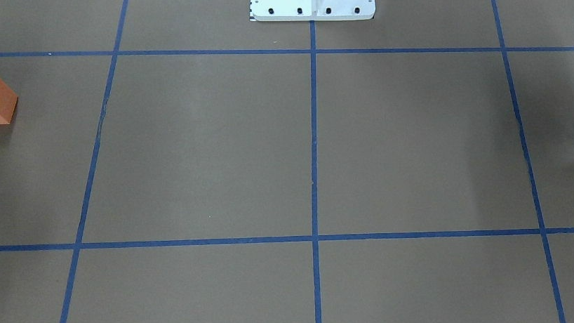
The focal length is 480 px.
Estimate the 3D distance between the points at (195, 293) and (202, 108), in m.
0.353
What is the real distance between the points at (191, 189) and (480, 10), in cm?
72.0
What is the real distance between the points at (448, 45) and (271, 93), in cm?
38.5
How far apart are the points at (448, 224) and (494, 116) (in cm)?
25.4
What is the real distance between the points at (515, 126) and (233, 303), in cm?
62.0
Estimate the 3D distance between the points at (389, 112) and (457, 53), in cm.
20.9
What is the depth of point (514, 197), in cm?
88.7
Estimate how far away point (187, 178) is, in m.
0.872
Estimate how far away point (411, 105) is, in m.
0.957
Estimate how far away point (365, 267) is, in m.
0.816
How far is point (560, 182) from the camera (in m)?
0.902
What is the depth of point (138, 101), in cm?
92.4
